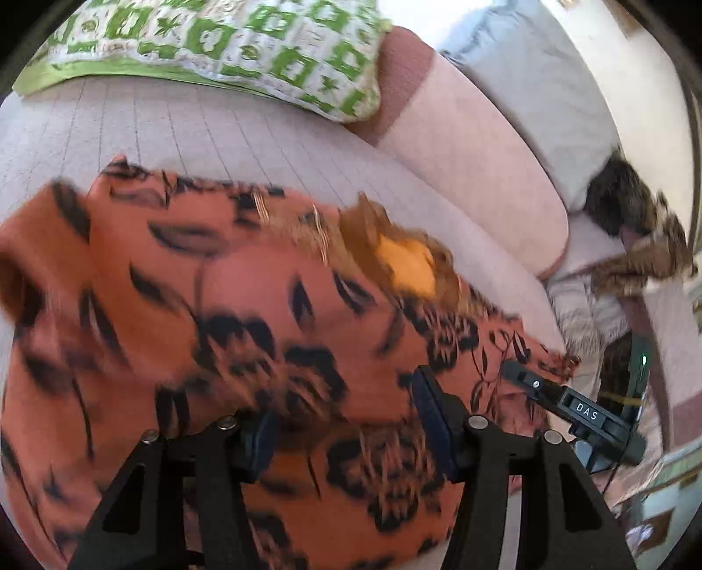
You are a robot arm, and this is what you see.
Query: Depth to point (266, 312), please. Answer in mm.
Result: Depth: 119 mm.
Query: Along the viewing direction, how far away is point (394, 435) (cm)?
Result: I'd estimate 13.4 cm.
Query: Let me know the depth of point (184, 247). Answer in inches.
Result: 4.1 in or so.
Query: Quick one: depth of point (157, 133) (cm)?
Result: Looks like 14.5 cm.
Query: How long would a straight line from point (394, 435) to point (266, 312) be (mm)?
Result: Around 95 mm.
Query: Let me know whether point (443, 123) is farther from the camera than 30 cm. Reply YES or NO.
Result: YES
